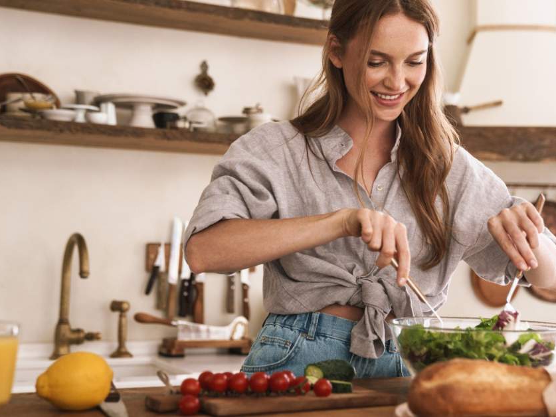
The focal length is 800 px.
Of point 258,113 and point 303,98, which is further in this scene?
point 258,113

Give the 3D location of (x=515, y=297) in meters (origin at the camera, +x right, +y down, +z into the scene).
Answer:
(1.01, 0.38, 3.36)

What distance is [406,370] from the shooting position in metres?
1.53

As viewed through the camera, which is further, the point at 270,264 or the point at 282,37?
the point at 282,37

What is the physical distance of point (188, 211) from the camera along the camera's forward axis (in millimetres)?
3046

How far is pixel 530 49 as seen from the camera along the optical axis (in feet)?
10.7

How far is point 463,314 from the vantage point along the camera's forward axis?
11.0 feet

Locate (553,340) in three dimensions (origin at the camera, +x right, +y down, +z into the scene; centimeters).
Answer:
(40, 19, 115)

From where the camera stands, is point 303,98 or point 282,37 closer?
point 303,98

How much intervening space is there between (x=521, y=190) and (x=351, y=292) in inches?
84.0

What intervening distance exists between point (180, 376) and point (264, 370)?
3.81 feet

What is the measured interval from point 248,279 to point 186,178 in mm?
458

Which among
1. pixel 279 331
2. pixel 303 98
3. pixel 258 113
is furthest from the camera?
pixel 258 113

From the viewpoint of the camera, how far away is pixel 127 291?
297 centimetres

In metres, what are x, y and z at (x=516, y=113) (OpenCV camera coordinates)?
(0.97, -0.38, 3.19)

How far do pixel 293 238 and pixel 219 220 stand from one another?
0.15 meters

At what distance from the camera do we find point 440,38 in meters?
3.41

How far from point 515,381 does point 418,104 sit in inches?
33.1

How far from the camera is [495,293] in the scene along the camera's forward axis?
3335mm

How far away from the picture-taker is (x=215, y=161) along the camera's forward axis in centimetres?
306

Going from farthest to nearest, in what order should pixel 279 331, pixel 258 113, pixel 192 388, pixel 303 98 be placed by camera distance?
1. pixel 258 113
2. pixel 303 98
3. pixel 279 331
4. pixel 192 388

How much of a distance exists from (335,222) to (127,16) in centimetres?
182

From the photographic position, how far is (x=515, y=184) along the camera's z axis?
3.35 m
